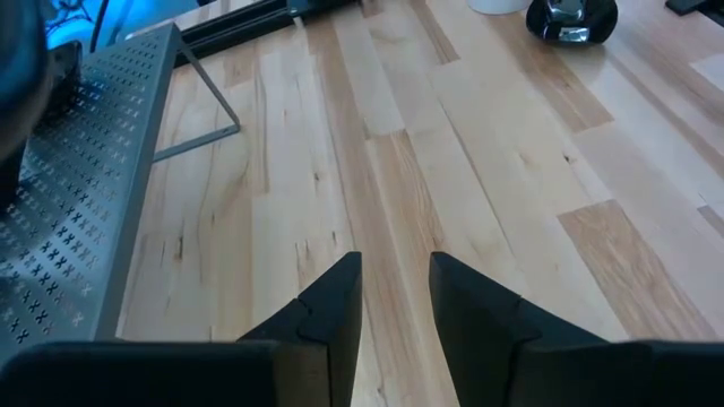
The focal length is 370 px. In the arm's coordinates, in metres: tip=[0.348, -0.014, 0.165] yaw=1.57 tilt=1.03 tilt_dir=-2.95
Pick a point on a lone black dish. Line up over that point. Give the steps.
Lone black dish: at (571, 19)
Spot straight below the gripper: (462, 387)
Offset right in the picture: about 0.167 m
Offset up in the picture: about 0.327 m
Picture right, in the arm's axes = (cos(yaw), sin(yaw)) = (cos(1.57), sin(1.57)) = (0.001, 1.000)
Picture up, in the arm's axes = (-sin(yaw), cos(yaw)) = (-1.000, 0.001)
Move = offset right * picture right + offset up * picture up = 0.167 * (0.001, 1.000) + 0.327 * (-1.000, 0.001) = (-0.327, 0.167) m
New position = tip + move = (0.348, -0.014) + (-0.327, 0.167) = (0.021, 0.153) m
Distance to move = sqrt((-0.327)^2 + 0.167^2) = 0.367 m
Lined up already (within 0.02 m)? 0.367 >= 0.02, so no
